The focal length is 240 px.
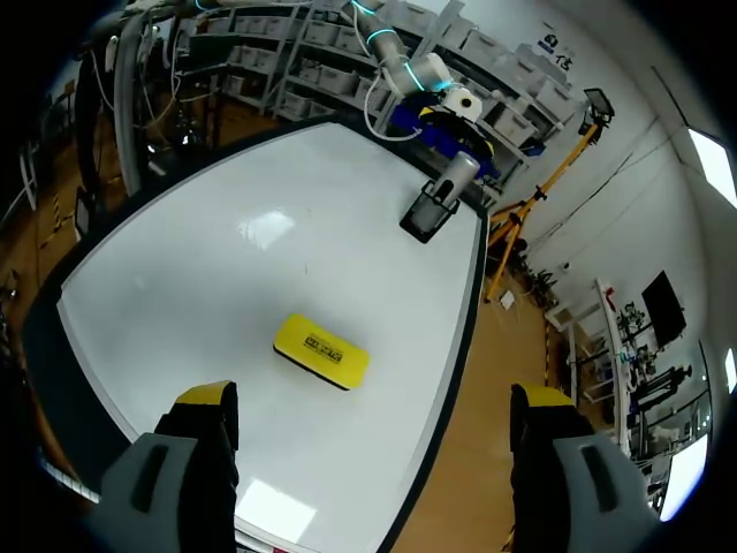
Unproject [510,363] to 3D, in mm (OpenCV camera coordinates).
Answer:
(1007, 603, 1521)

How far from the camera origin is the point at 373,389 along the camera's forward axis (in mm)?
287

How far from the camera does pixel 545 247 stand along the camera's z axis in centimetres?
216.7

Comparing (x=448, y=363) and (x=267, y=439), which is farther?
(x=448, y=363)

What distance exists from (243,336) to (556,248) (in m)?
2.873

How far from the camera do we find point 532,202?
1.448 m

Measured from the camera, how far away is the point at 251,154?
17.08 inches

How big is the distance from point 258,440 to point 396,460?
0.167 metres

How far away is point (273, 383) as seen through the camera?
0.796ft

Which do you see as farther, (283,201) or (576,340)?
(576,340)

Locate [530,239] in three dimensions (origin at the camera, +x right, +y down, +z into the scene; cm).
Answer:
(168.6, -46.3, 221.1)

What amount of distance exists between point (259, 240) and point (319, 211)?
13.0 centimetres

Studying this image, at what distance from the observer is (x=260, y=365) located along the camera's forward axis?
247 mm

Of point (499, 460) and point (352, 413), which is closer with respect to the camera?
point (352, 413)

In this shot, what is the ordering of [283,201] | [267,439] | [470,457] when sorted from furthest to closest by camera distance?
[470,457] > [283,201] > [267,439]

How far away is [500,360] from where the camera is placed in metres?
1.498

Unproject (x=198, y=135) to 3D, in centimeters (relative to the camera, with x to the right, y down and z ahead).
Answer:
(-150.5, -125.4, 138.1)

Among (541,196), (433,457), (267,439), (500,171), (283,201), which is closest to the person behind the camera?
(267,439)

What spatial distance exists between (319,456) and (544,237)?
2734mm

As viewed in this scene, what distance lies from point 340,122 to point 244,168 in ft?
1.486

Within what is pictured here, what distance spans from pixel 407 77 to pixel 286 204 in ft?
1.564

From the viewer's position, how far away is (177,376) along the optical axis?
7.55 inches

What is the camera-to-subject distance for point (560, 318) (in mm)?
2184
